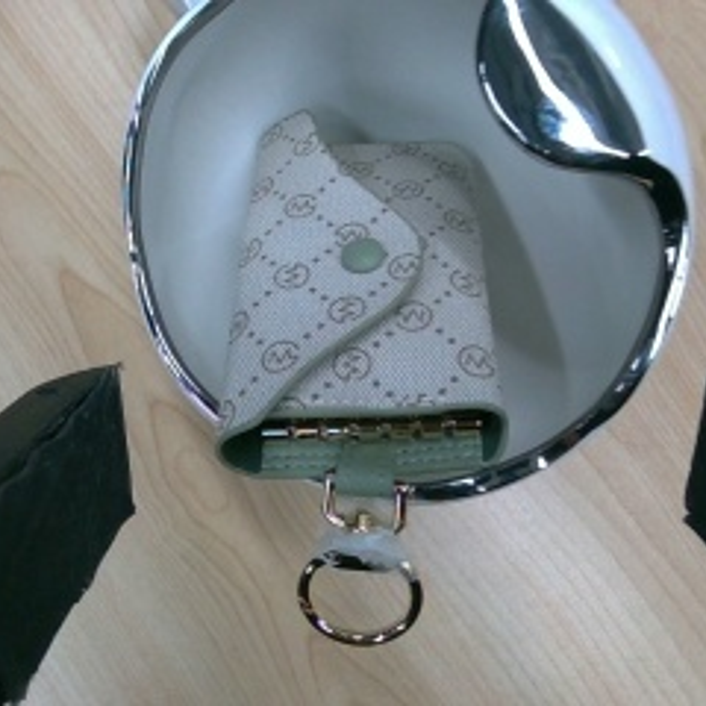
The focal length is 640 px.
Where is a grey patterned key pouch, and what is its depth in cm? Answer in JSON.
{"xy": [360, 398], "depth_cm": 13.6}
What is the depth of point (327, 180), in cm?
17.0
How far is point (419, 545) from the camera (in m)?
0.226
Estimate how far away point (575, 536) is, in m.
0.230
